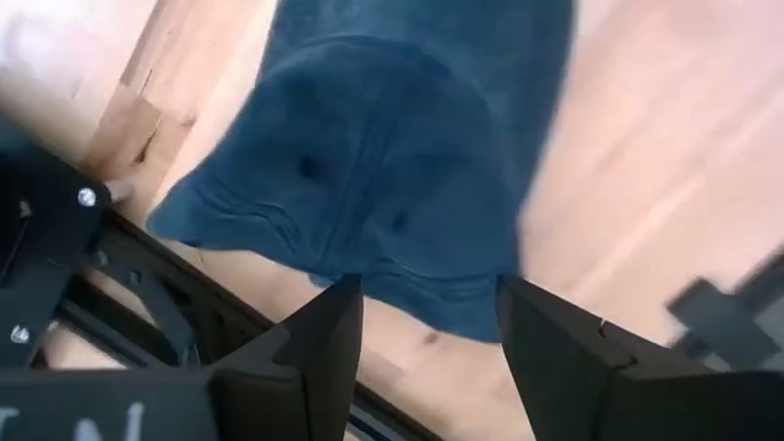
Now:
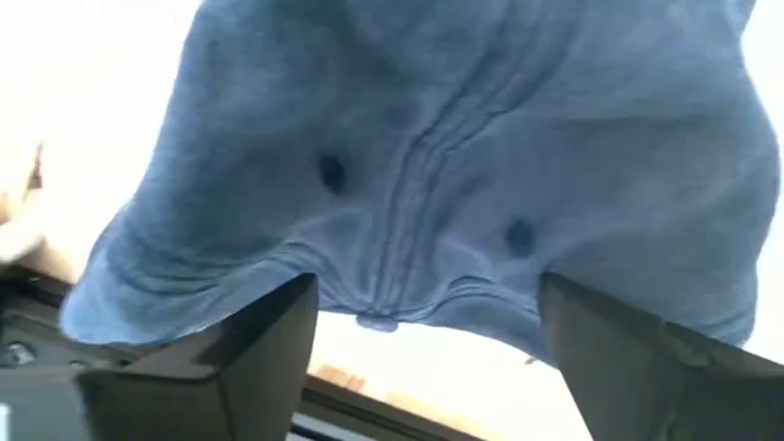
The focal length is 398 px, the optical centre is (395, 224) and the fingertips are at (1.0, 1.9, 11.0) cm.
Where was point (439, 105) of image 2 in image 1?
[359, 140]
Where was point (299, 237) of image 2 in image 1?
[282, 204]
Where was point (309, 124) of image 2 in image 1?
[298, 138]
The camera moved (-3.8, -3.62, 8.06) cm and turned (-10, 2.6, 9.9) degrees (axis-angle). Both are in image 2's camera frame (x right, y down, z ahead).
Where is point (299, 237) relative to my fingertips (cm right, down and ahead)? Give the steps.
Match in image 1: (282, 204)
Lens distortion: small
Corrected for the turn = (282, 204) rotated by (10, -2.6, -9.9) degrees = (252, 155)
Shift in y = 155 - 237 = -82 px
Pixels from centre = 155 - 224 = -69 px
Depth = (focal length × move down - pixels from centre × move ahead) / shift = (398 × (-3.62) - (-69) × 8.06) / (-82) = (-1440.76 - (-556.14)) / (-82) = -884.62 / (-82) = 10.8 cm
Right of the camera = (x - centre x) × depth / focal length = (299 - 395) × 10.8 / 398 = -2.6 cm
Down from the camera = (y - centre y) × depth / focal length = (237 - 224) × 10.8 / 398 = 0.4 cm
From the fingertips = (right, down, depth) - fingertips = (-2.6, 0.4, 10.8) - (1.0, 1.9, 11.0) = (-3.6, -1.5, -0.2) cm
Between the fingers? maybe
